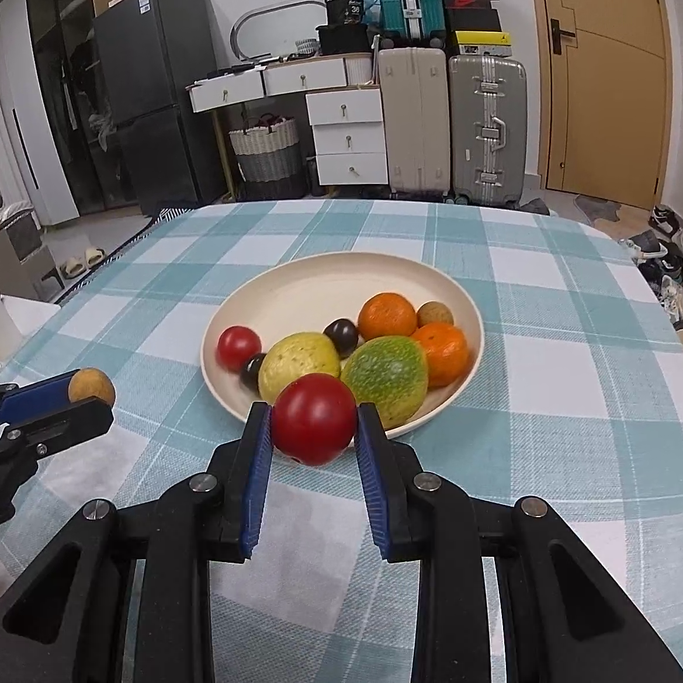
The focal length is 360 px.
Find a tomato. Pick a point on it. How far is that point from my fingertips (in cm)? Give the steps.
Where the fingertips would meet: at (315, 427), depth: about 12.9 cm
Tomato: at (314, 419), depth: about 10.9 cm
Forward = object depth - fingertip depth = 10.9 - 12.9 = -2.0 cm
Right of the fingertips: about -0.1 cm
Down from the fingertips: about -0.9 cm
Distance = sqrt(forward^2 + right^2 + down^2) = sqrt((-2.0)^2 + (-0.1)^2 + (-0.9)^2) = 2.2 cm
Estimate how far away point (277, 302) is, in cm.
30.7
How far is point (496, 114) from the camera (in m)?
1.16
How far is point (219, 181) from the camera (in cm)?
197.8
